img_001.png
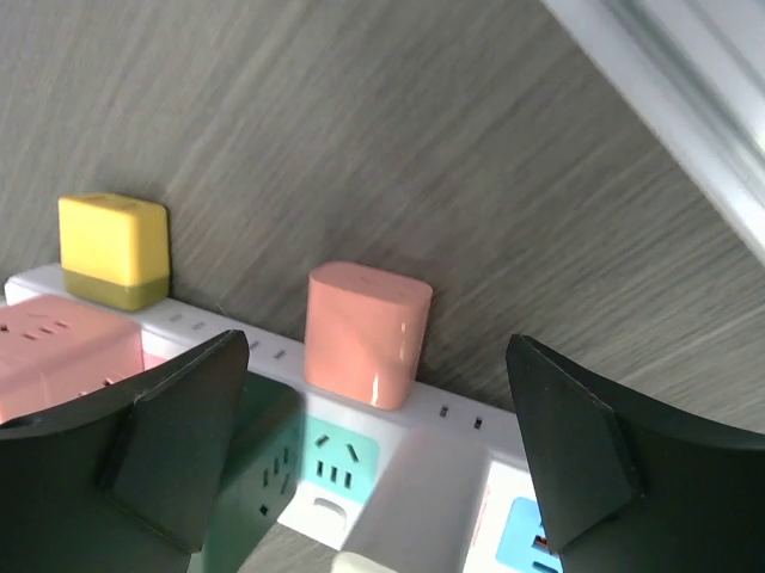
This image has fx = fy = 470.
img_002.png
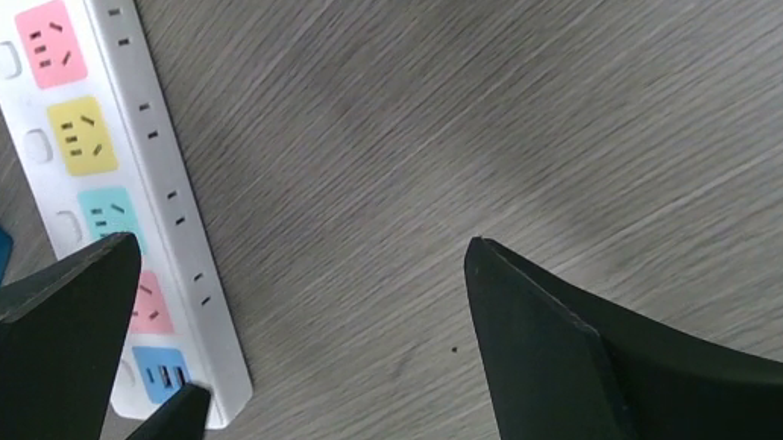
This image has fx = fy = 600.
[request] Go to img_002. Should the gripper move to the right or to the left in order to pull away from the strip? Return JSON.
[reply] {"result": "right"}
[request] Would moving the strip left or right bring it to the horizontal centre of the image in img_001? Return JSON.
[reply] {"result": "left"}
